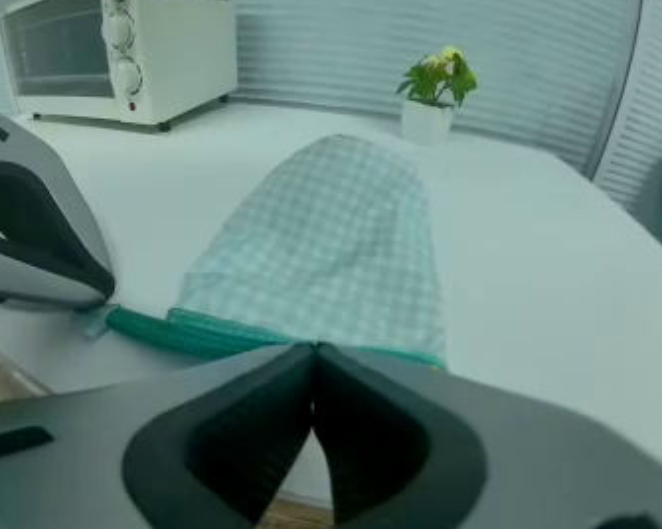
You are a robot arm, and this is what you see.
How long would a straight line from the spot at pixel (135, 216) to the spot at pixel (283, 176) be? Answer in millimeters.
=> approximately 136 millimeters
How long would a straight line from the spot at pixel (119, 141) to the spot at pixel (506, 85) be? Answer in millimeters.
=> approximately 683 millimeters
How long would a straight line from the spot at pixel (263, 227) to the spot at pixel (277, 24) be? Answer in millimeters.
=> approximately 503 millimeters
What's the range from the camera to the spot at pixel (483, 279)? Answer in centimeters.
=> approximately 21.1 centimeters
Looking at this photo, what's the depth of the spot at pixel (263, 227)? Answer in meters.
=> approximately 0.201 meters
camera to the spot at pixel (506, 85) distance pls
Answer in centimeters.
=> approximately 46.8 centimeters
